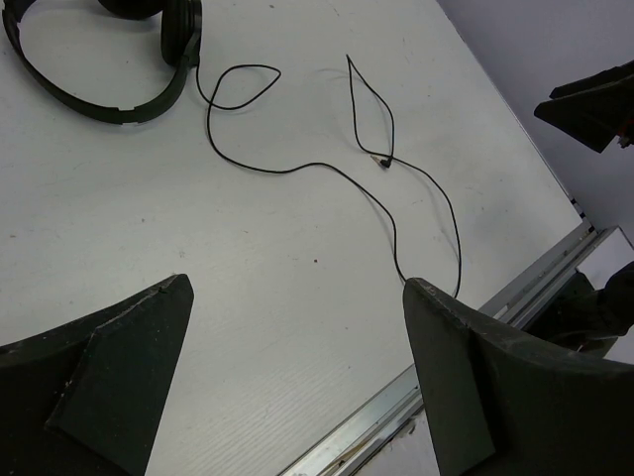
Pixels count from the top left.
**Could you estimate how far the ear cup at (176, 24) is from the camera? (in cm)**
36.5 cm or so.

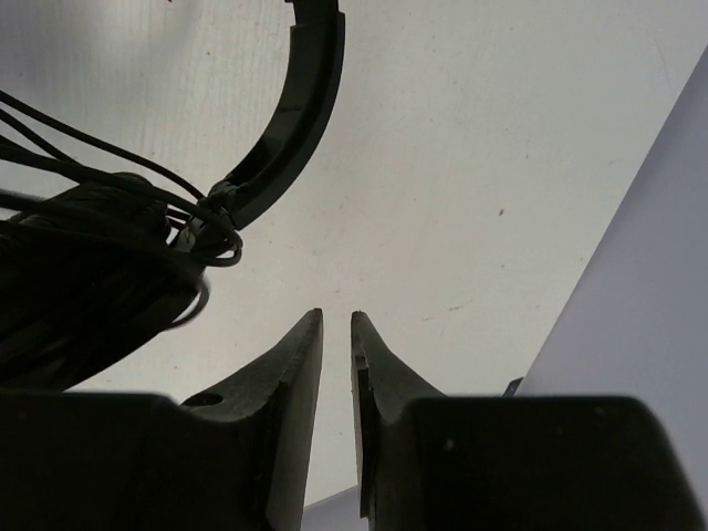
**Could you estimate how far the ear cup at (80, 303) is from the camera? (in cm)**
9.7 cm or so.

